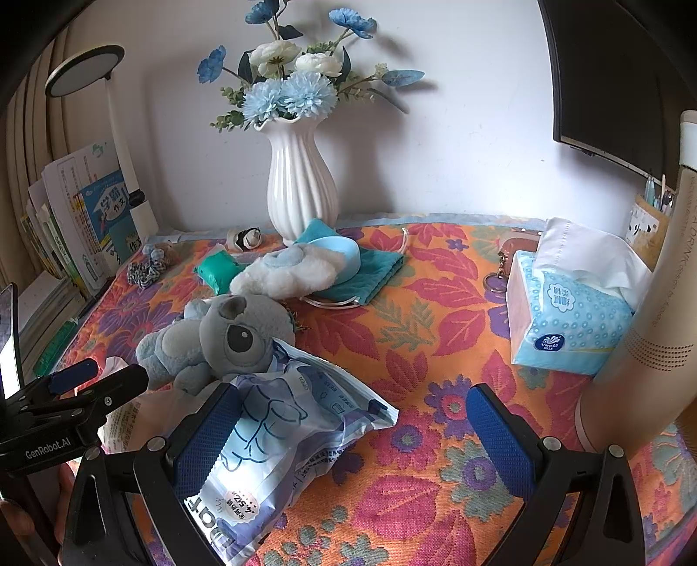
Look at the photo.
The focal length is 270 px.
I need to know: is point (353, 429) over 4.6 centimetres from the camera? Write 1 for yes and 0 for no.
1
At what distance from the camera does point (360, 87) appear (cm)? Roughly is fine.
28 centimetres
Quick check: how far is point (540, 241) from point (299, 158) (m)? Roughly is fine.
0.26 metres
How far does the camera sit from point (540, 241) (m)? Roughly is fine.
0.13 metres
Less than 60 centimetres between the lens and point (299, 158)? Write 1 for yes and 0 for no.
1
